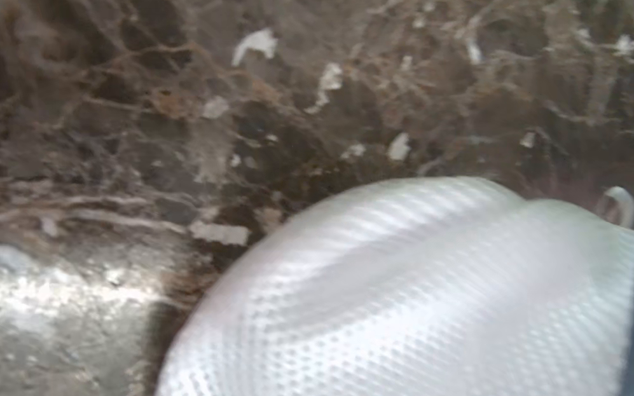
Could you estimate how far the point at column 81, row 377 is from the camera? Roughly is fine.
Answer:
0.12 m or so.
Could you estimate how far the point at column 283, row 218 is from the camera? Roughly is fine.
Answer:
0.14 m or so.
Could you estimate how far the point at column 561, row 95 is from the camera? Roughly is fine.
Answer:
0.18 m or so.
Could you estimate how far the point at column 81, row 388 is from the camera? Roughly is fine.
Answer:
0.13 m or so.
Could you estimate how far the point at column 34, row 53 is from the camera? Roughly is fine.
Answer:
0.10 m or so.
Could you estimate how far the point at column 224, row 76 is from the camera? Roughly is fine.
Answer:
0.12 m or so.
